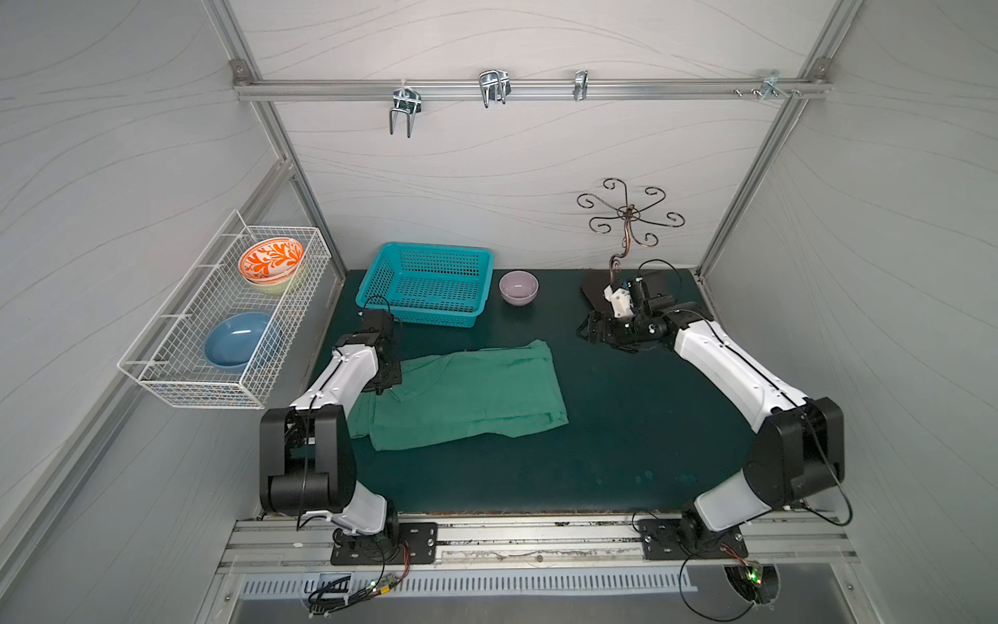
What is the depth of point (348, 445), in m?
0.474
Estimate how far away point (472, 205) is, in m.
1.099
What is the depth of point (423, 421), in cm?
86.7
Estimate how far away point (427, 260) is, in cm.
119.4
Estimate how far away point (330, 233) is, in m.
1.133
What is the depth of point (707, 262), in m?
1.215
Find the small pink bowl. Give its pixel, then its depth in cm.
(518, 287), 114.5 cm
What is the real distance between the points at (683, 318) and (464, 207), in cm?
69.6
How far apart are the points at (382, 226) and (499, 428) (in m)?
0.666
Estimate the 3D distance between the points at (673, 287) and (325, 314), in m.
0.994
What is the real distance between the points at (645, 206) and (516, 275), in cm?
40.3
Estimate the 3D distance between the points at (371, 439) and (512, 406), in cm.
33.0
